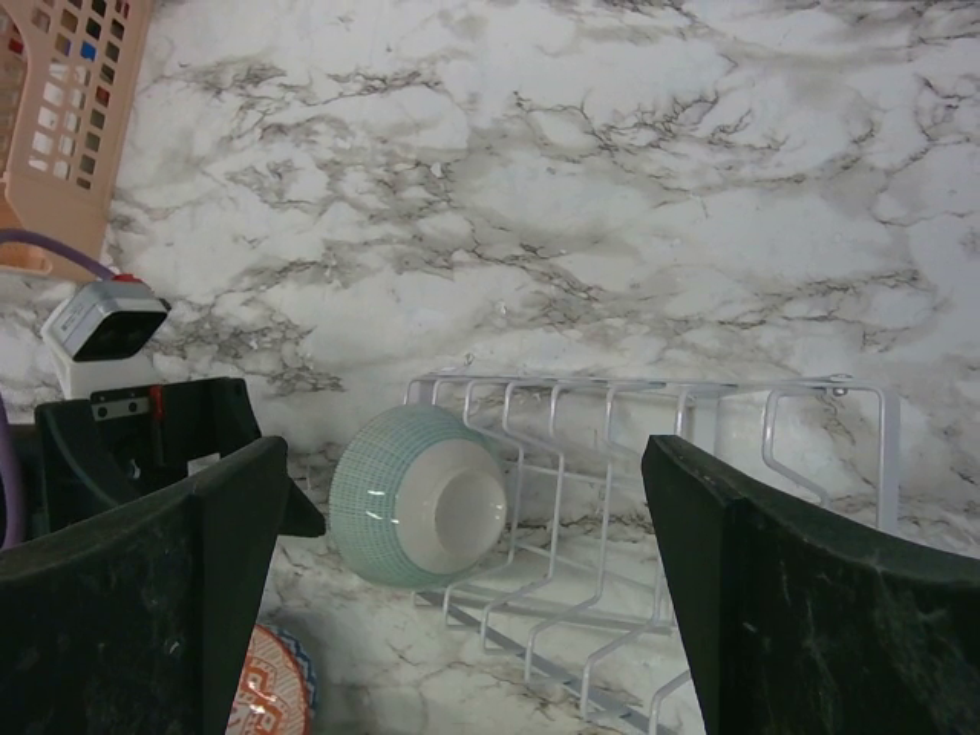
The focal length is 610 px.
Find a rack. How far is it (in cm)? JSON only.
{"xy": [570, 435], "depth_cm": 42.7}
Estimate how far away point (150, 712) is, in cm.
8.8
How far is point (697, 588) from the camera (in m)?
0.114
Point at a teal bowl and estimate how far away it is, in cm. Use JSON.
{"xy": [417, 490], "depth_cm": 31.4}
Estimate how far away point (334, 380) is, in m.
0.475
